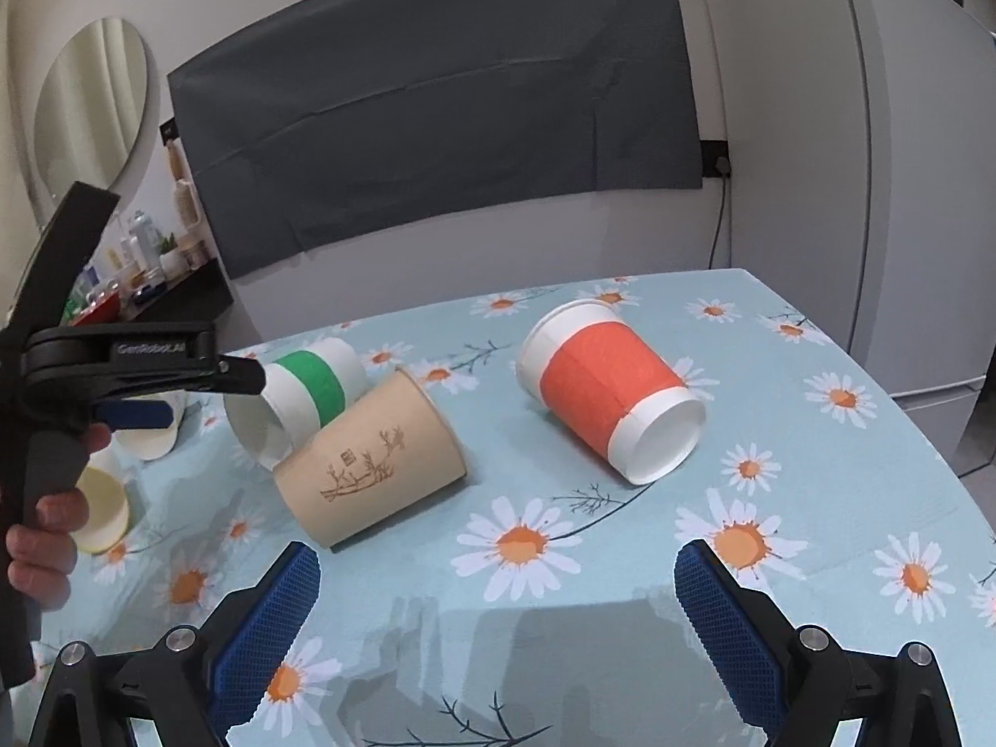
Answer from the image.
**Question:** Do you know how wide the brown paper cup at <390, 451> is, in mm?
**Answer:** It measures about 55 millimeters.

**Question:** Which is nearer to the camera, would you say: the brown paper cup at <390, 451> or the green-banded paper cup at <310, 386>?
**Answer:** That would be the brown paper cup.

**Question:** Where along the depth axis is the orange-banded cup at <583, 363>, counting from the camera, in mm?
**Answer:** Approximately 219 millimeters.

